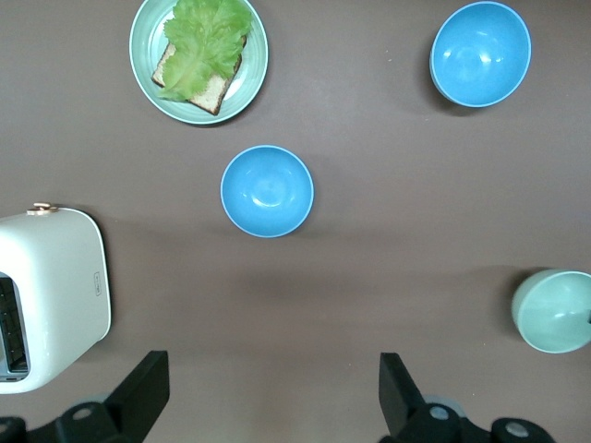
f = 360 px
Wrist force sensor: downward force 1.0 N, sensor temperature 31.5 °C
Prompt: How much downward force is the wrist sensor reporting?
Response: The wrist sensor reports a downward force of 1.0 N.

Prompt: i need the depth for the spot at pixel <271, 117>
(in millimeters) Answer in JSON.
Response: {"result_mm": 549}

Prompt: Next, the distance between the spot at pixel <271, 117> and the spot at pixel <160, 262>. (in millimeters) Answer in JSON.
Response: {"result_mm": 300}

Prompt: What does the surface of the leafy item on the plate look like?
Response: It is crinkled and ruffled, with paler veins.

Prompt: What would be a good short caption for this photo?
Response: Robot gripper above a sandwich-making setup

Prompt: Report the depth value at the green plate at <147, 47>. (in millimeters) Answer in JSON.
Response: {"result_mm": 522}

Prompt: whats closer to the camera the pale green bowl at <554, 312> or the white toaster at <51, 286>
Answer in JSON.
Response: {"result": "white toaster"}

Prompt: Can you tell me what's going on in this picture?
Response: A robot's dark gripper reaches over a grey-brown surface holding two blue bowls, a pale green bowl, a white toaster, and a green plate with bread and lettuce.

